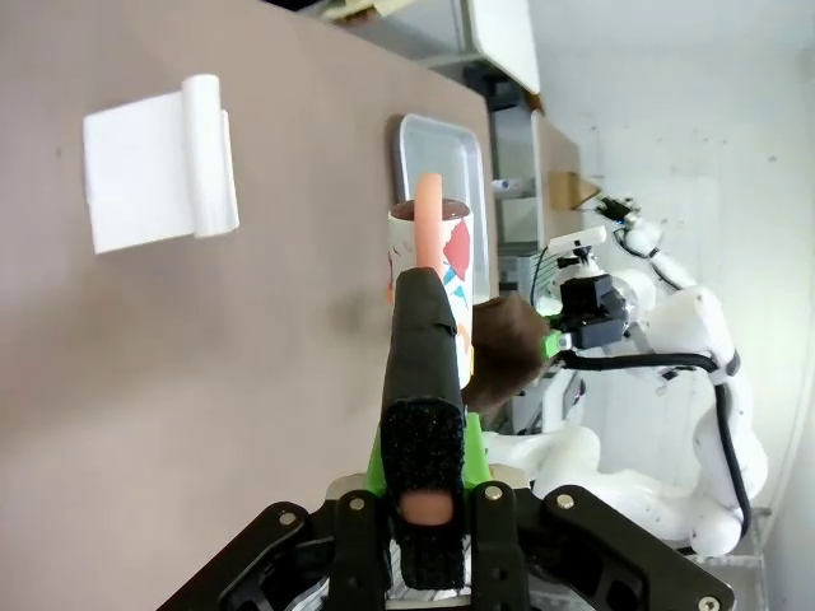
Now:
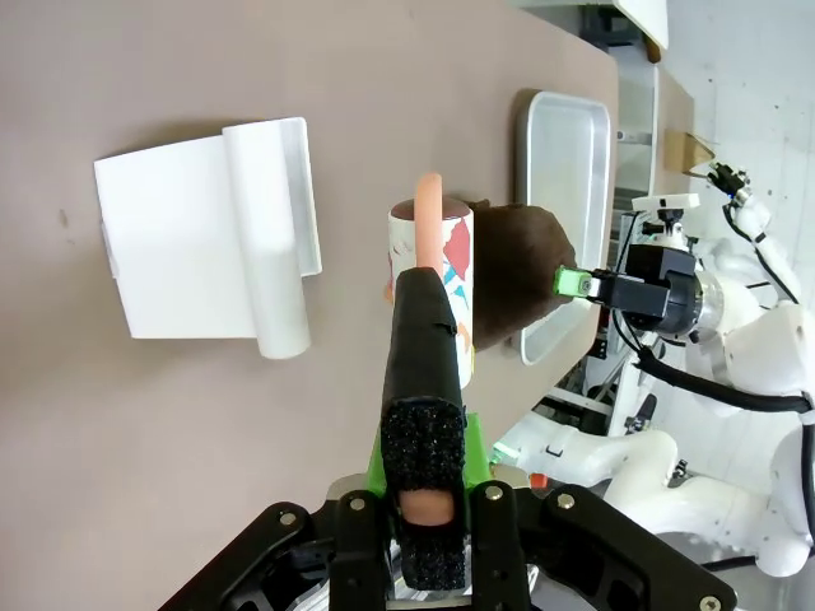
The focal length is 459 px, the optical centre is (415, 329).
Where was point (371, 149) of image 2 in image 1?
[273, 145]
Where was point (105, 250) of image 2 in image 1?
[83, 183]
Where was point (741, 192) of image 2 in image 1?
[629, 217]
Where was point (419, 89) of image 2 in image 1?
[308, 105]
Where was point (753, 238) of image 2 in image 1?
[646, 254]
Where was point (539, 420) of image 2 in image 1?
hidden
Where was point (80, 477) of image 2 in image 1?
[38, 373]
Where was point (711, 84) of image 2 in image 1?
[594, 131]
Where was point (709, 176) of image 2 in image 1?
[598, 208]
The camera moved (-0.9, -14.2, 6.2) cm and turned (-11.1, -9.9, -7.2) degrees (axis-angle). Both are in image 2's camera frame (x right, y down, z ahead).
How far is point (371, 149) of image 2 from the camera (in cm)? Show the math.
Same point in image 1: (273, 145)
Lens distortion: too large to triangulate
Depth by eye ≈ 34.0 cm
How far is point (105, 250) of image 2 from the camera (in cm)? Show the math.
Same point in image 1: (83, 183)
Lens distortion: too large to triangulate
Depth by eye ≈ 20.8 cm
